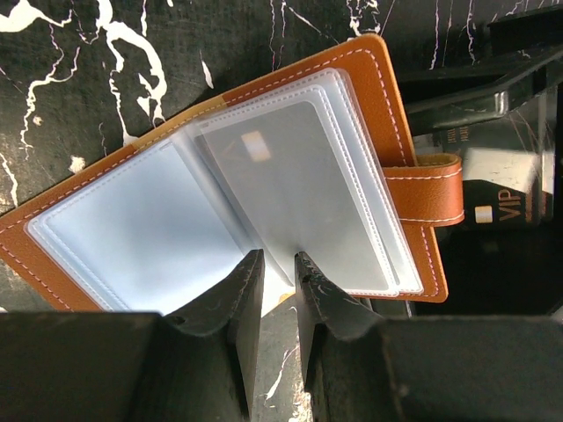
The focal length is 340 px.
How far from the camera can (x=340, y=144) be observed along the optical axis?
111 mm

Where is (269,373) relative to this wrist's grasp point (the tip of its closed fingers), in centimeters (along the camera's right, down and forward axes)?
(-0.6, 7.1, 4.4)

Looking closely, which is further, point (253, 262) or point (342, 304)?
point (253, 262)

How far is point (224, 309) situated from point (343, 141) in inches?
2.53

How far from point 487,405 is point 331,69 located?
0.099m

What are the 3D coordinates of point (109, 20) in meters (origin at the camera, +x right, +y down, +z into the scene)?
(-0.059, -0.066, 0.116)

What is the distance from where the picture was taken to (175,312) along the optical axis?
0.080m

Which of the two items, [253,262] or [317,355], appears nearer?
[317,355]

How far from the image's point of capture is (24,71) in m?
0.110

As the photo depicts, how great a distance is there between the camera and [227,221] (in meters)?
0.145

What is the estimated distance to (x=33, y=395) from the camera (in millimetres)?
29

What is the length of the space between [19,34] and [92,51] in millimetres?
20

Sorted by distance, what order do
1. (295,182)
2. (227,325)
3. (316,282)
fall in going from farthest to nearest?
(295,182) > (316,282) > (227,325)

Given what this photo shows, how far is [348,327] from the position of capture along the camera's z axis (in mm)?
70

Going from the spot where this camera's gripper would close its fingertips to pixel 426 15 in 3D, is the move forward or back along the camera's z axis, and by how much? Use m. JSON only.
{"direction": "forward", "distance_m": 0.023}

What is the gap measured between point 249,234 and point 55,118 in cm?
8.3

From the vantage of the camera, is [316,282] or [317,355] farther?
[316,282]

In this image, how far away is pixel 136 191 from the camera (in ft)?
0.414

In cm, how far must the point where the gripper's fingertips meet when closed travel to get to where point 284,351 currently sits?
7.3

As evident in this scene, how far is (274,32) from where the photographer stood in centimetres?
14.1

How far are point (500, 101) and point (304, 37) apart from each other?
0.083m

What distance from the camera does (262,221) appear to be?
14.2cm

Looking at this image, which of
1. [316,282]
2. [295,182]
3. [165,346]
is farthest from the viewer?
[295,182]

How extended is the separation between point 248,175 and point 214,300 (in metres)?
0.056

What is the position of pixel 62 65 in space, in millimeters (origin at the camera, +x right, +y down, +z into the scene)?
(-74, -50, 113)

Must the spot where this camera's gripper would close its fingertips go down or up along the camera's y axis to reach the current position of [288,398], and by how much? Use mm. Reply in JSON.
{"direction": "down", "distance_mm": 92}

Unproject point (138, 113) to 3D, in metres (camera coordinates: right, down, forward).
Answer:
(-0.054, -0.038, 0.128)
